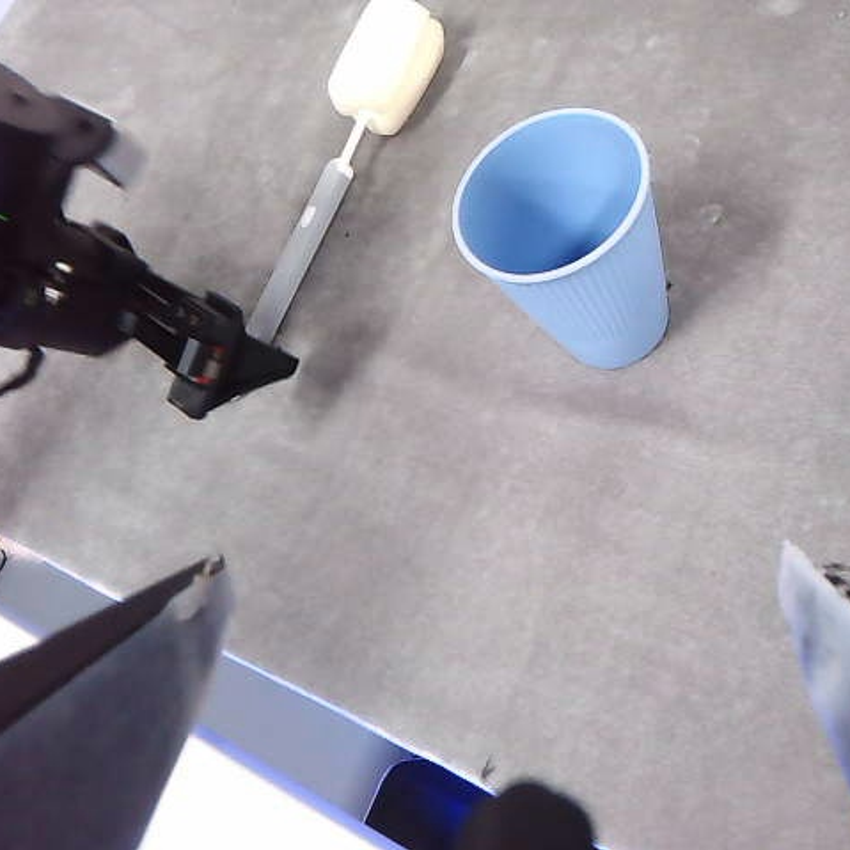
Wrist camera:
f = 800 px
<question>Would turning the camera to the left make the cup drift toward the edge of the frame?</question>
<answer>yes</answer>
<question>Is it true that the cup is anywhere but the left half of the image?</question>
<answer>yes</answer>
